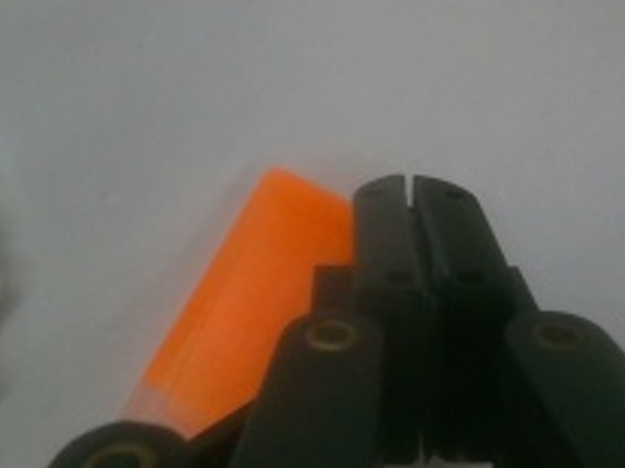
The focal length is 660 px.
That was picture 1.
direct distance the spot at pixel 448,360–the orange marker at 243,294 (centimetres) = 3
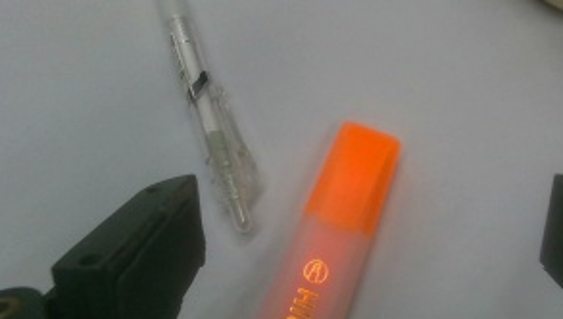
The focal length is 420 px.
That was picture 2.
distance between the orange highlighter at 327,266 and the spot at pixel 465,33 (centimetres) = 13
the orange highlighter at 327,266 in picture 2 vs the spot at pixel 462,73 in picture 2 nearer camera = orange highlighter at 327,266 in picture 2
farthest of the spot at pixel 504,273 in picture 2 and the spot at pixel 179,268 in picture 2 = spot at pixel 504,273 in picture 2
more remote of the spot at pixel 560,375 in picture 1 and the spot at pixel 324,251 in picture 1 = spot at pixel 324,251 in picture 1
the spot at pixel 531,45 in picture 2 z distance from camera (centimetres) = 19
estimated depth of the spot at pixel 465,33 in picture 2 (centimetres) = 19
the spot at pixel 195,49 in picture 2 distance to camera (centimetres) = 18
